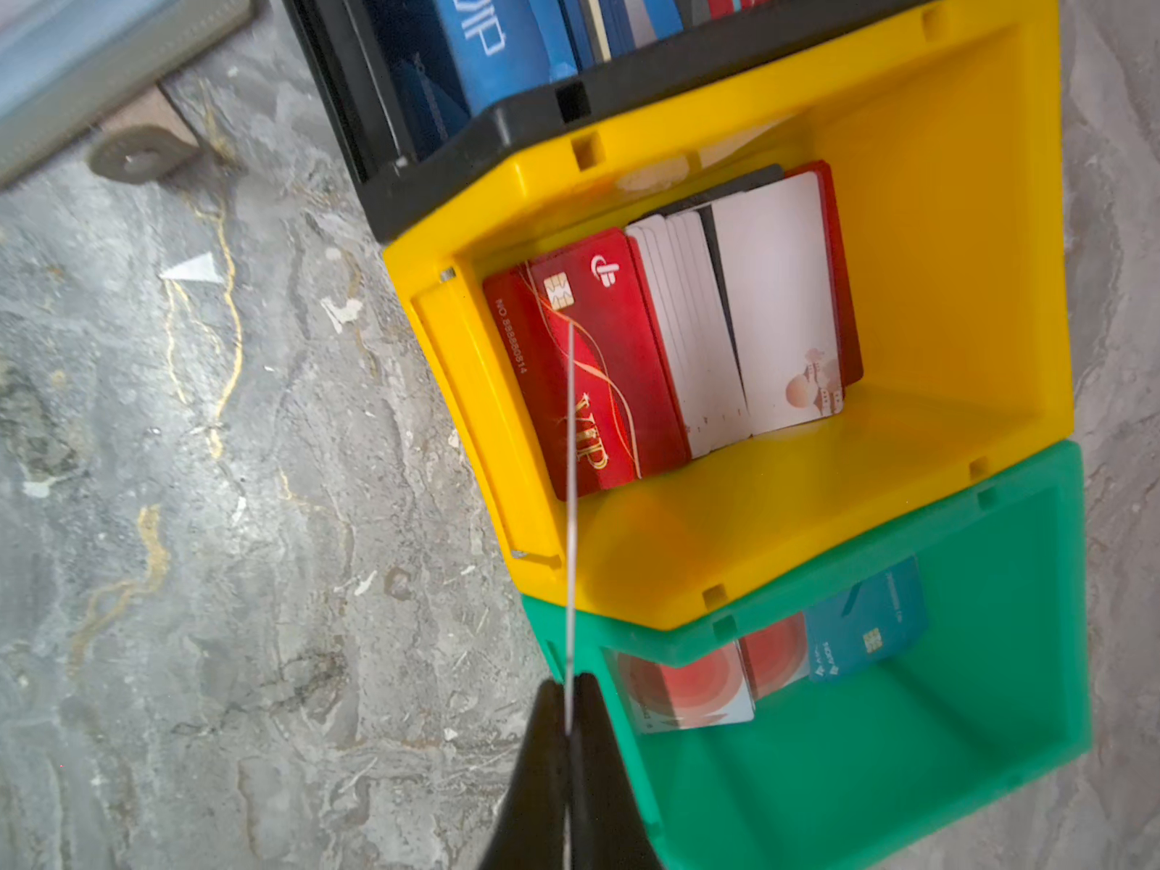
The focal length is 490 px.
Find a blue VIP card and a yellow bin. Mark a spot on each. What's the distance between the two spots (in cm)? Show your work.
Blue VIP card: pixel (866, 623), depth ≈ 21.9 cm
Yellow bin: pixel (920, 101), depth ≈ 14.4 cm
Difference in the image plane ≈ 17.7 cm
Depth difference = 21.9 − 14.4 = 7.5 cm
Distance = √(difference in the image plane² + depth difference²) = √(17.7² + 7.5²) = 19.2 cm
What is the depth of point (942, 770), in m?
0.18
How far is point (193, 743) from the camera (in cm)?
20.5
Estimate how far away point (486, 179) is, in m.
0.11
